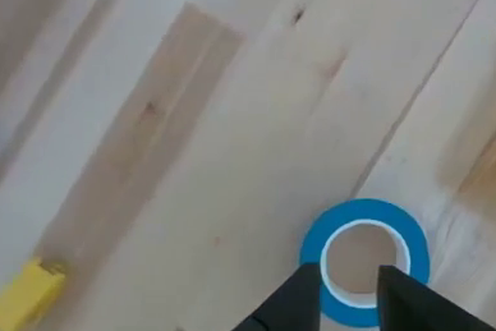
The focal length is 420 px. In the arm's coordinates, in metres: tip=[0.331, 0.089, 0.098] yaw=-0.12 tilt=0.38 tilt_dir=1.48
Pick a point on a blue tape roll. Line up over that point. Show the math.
Blue tape roll: pixel (350, 308)
Spot straight below the gripper: (332, 251)
Gap right in the image: about 0.007 m
Gap up in the image: about -0.024 m
Image right, in the arm's axes = (cos(yaw), sin(yaw)) = (cos(-0.12), sin(-0.12)) = (0.993, -0.120)
Image up, in the arm's axes = (-sin(yaw), cos(yaw)) = (0.120, 0.993)
Move = gap right * image right + gap up * image up = 0.007 * (0.993, -0.120) + (-0.024) * (0.120, 0.993) = (0.004, -0.025) m
New position = tip + move = (0.331, 0.089) + (0.004, -0.025) = (0.335, 0.064) m
Distance to move = sqrt(0.004^2 + (-0.025)^2) = 0.025 m
Lined up before moving (within 0.02 m)? 0.025 >= 0.02, so no
